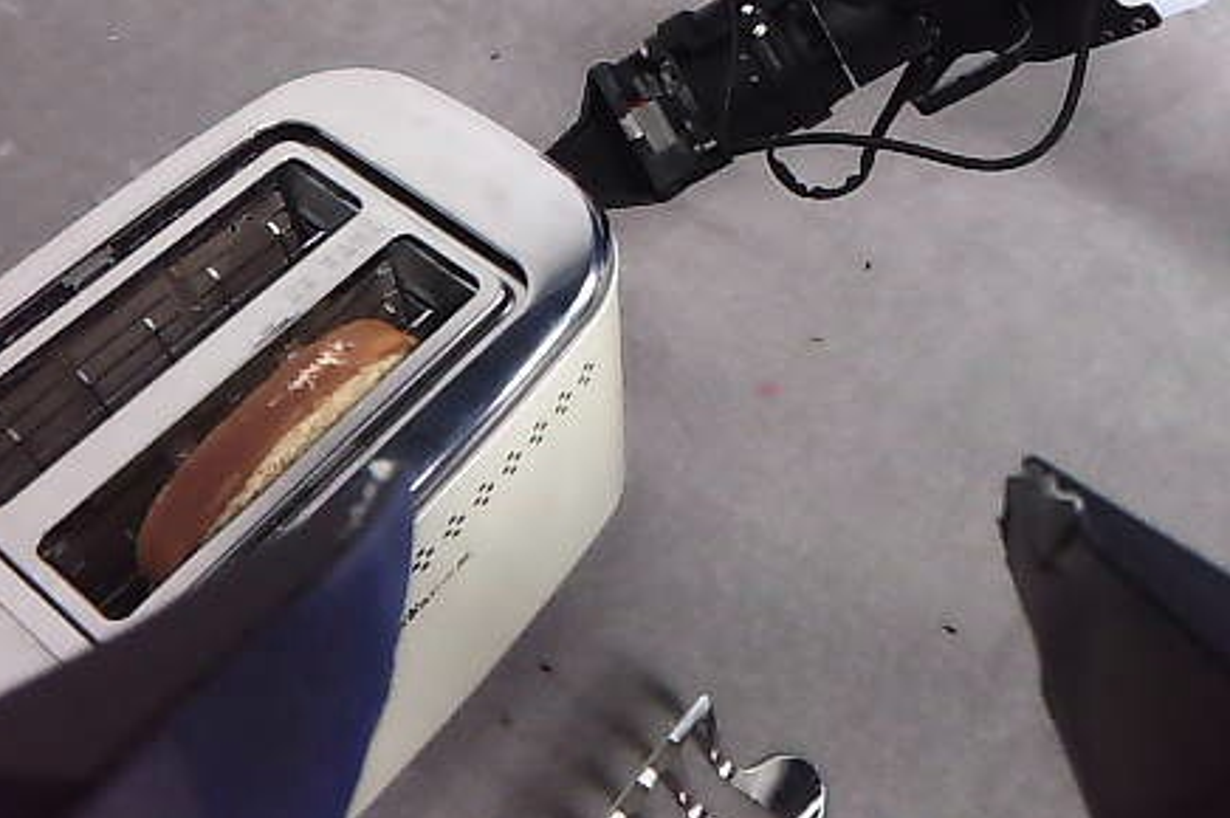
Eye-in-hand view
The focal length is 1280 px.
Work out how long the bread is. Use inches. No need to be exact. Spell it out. Four inches.
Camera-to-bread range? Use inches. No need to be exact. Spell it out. Fifteen inches.
